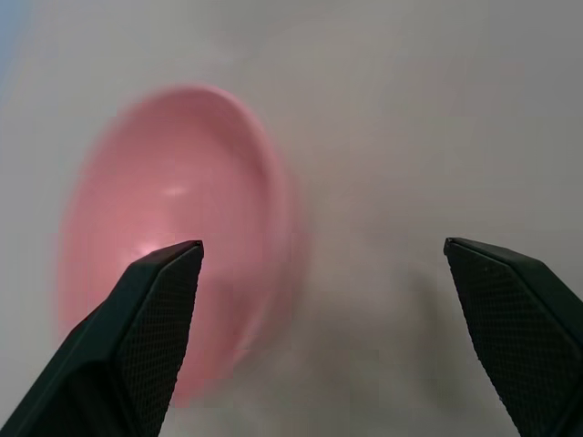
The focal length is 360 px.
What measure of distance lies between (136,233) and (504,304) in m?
0.181

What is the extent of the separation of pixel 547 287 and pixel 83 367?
8.3cm

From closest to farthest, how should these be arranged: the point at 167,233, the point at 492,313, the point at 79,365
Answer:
the point at 79,365 → the point at 492,313 → the point at 167,233

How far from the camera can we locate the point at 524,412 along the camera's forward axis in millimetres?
70

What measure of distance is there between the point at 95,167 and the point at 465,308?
19.6 cm

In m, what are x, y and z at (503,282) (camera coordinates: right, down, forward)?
(0.045, 0.013, 0.076)

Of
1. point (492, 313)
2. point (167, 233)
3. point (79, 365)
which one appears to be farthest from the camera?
point (167, 233)

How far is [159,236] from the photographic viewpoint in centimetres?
19.5

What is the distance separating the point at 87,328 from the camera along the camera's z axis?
0.061 meters

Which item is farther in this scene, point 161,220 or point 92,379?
point 161,220

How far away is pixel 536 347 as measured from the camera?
6.6 cm

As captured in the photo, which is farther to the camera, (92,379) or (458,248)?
(458,248)

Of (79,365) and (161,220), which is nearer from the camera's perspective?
(79,365)

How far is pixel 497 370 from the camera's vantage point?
7.8 cm

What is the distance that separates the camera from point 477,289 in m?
0.087

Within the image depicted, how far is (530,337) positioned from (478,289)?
0.064 ft

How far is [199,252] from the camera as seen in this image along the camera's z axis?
0.331 ft

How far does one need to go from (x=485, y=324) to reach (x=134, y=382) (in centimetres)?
7.5

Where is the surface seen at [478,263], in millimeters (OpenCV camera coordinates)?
(45, 10, 85)

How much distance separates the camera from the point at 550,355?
0.062 m

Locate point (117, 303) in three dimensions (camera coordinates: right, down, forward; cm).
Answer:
(-3.2, 1.5, 6.5)

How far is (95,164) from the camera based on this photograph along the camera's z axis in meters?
0.200

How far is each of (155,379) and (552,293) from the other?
7.8 centimetres
